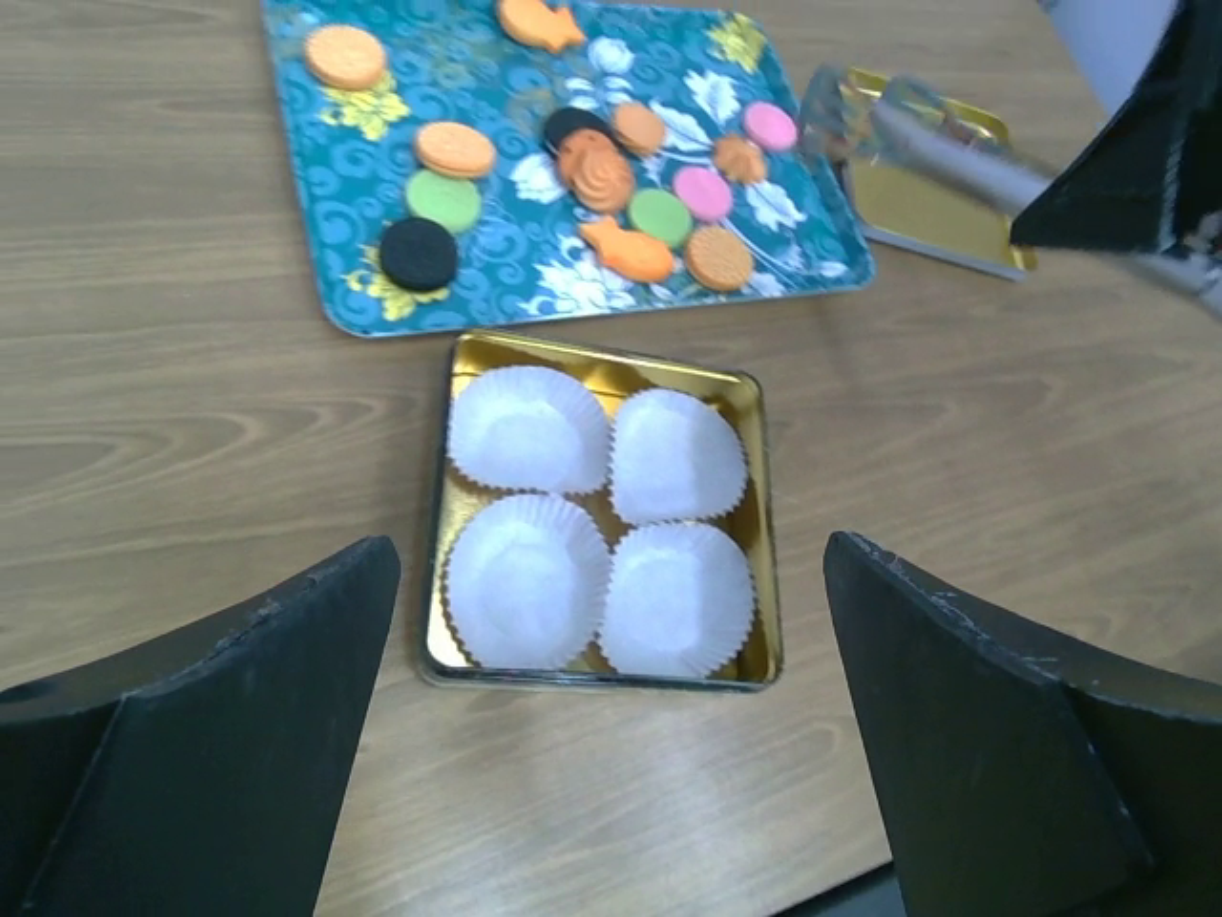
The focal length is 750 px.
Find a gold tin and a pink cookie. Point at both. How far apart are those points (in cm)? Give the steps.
Gold tin: pixel (613, 373), depth ≈ 41.8 cm
Pink cookie: pixel (701, 190), depth ≈ 51.6 cm
Difference across the image ≈ 15.2 cm
Depth difference = 51.6 - 41.8 = 9.8 cm
Total distance = √(difference across the image² + depth difference²) = √(15.2² + 9.8²) = 18.1 cm
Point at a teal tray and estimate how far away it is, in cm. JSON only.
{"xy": [697, 65], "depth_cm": 57.6}
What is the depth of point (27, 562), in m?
0.32
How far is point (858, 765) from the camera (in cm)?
40.6
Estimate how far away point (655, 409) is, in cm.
43.0
